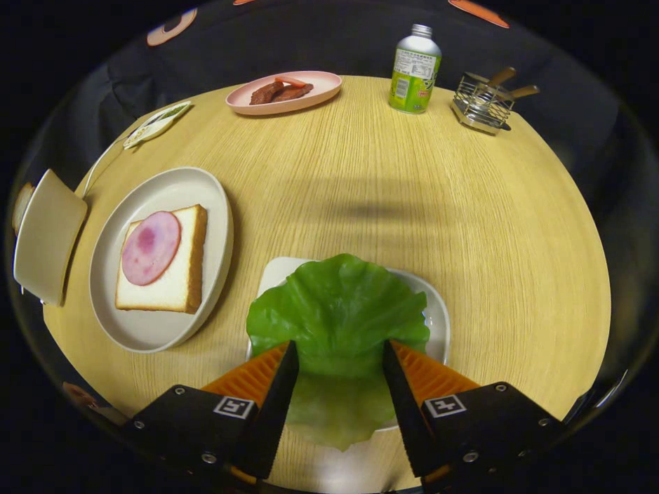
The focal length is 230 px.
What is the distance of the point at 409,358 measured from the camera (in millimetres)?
108

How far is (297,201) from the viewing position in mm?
211

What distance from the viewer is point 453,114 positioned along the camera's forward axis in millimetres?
282

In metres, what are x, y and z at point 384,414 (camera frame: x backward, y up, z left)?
(-0.103, -0.119, -0.033)

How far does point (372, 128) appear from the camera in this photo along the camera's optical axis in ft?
0.847

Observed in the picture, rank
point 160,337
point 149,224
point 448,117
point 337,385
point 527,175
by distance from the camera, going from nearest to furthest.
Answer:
1. point 337,385
2. point 160,337
3. point 149,224
4. point 527,175
5. point 448,117

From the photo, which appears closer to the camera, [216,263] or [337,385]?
[337,385]

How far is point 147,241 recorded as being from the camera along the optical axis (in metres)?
0.169

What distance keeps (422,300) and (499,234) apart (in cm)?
12.4

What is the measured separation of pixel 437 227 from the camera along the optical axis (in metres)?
0.188

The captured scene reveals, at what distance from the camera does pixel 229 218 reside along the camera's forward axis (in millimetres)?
173

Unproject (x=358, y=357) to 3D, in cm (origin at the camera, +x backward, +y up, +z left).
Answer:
(-12.5, -7.7, -1.7)

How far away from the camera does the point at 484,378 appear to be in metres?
0.126

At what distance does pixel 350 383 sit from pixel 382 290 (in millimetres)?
70

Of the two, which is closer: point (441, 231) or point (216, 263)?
point (216, 263)

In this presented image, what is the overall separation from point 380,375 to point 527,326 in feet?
0.490

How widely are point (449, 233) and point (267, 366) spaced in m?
0.184
